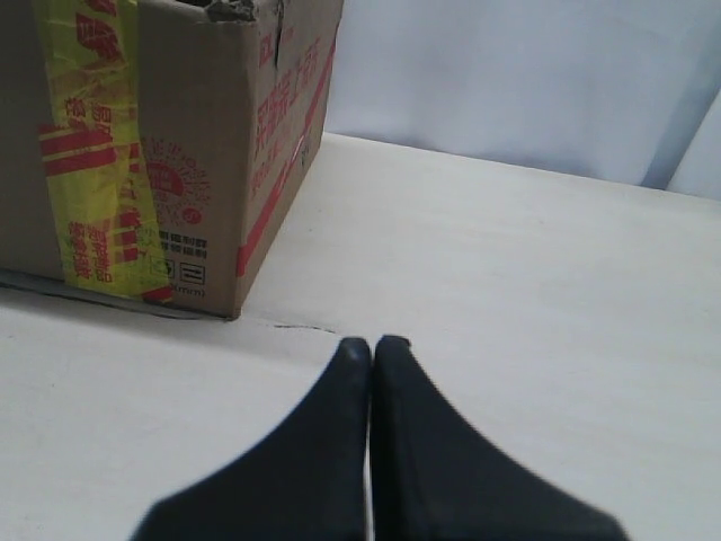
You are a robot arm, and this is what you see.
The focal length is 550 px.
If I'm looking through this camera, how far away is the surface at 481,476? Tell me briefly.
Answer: Somewhere near 7 cm.
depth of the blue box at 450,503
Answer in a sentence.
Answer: I can't tell, because I don't see any blue box.
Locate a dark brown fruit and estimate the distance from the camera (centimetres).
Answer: No dark brown fruit in view, so I can't say.
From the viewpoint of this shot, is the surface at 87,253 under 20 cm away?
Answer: no
